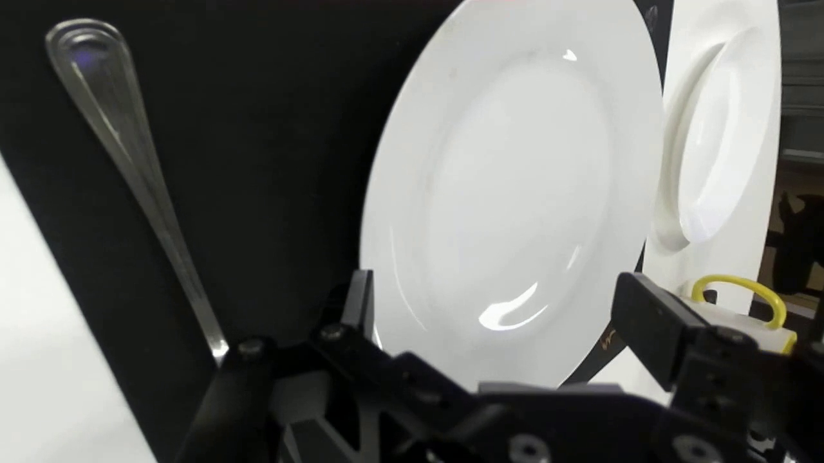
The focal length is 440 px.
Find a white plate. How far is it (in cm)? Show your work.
Pixel: (725, 118)
Edge pixels: (686, 238), (756, 27)
Apparent size = √((756 − 686)² + (238 − 27)²) = 222 px
Real size ≈ 20.3 cm
Depth = focal length × real size ÷ apparent size = 440 × 20.3 ÷ 222 = 40.2 cm
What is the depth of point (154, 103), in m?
0.132
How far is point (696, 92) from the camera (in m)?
0.353
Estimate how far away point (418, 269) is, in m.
0.210
